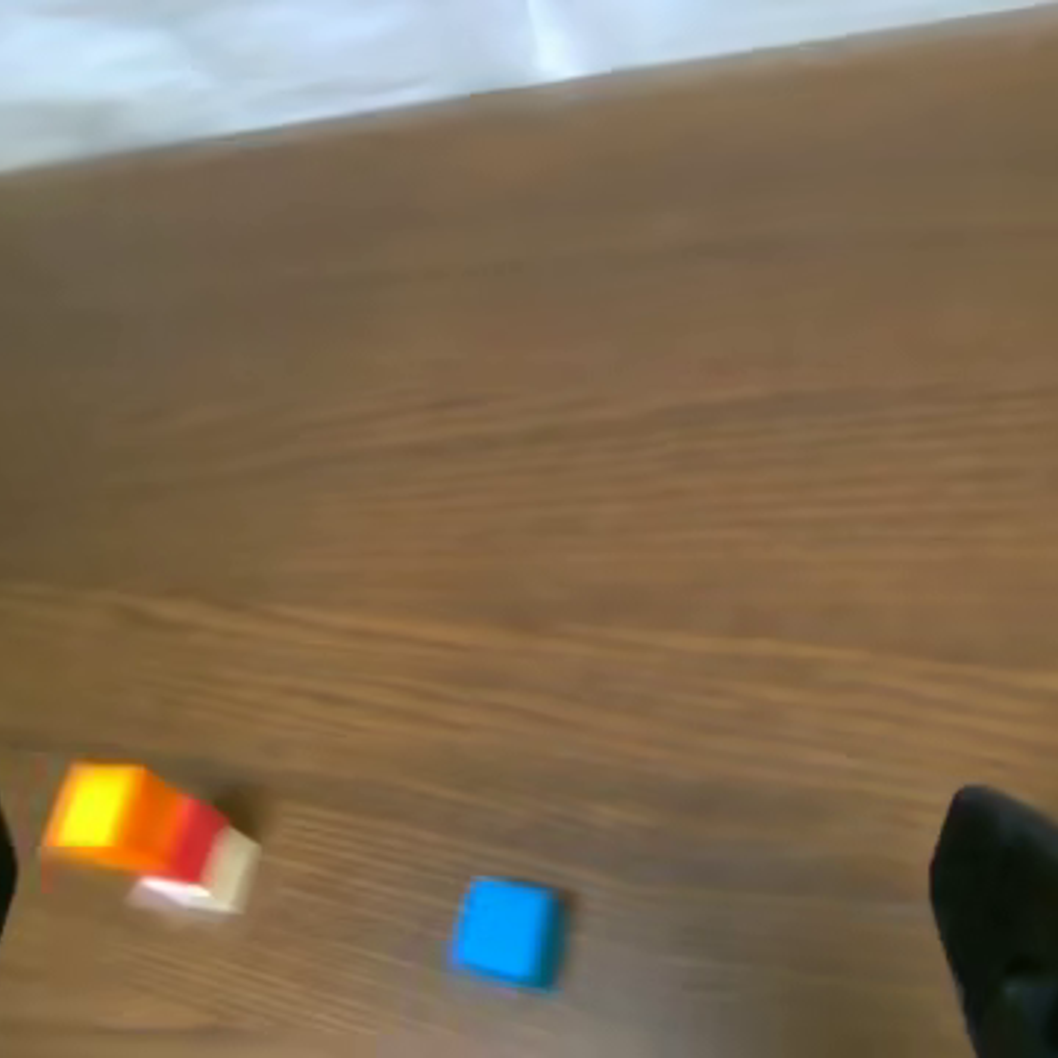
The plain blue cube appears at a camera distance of 0.289 metres.
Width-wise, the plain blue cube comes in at 0.030 metres.
